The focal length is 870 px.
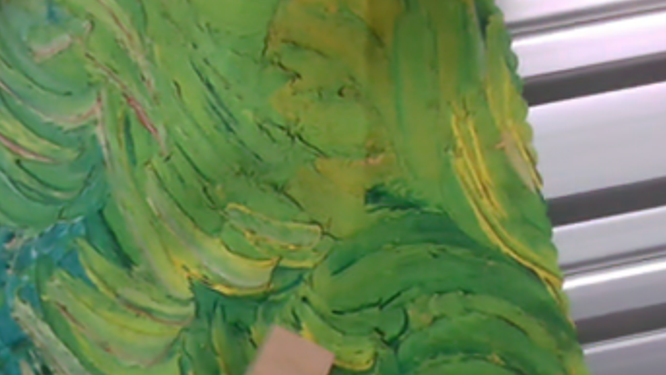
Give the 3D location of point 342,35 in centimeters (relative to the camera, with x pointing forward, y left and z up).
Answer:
(28.5, -0.3, 4.8)

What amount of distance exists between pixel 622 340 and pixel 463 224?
0.211 feet

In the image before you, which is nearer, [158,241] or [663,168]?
[158,241]

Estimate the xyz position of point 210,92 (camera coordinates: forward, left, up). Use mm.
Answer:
(276, 39, 30)

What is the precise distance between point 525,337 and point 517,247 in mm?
29

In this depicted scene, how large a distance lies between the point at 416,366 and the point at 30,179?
13.5 cm

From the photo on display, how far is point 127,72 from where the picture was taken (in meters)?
0.274

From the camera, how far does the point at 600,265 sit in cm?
29.2

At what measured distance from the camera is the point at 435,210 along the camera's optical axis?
284mm

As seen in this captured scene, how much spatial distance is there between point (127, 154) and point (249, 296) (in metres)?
0.059

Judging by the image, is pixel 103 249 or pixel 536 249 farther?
pixel 536 249

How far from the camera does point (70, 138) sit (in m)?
0.270

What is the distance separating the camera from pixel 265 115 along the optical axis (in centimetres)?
27.8

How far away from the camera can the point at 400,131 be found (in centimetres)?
28.5

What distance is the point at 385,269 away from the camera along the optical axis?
28.0 centimetres

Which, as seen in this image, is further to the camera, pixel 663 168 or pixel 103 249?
pixel 663 168

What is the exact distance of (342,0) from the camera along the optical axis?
286mm

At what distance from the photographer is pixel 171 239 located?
0.271m

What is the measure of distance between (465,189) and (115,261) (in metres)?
0.114

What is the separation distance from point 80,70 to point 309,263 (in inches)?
3.70

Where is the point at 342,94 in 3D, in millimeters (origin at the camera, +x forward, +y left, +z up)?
(283, -3, 30)
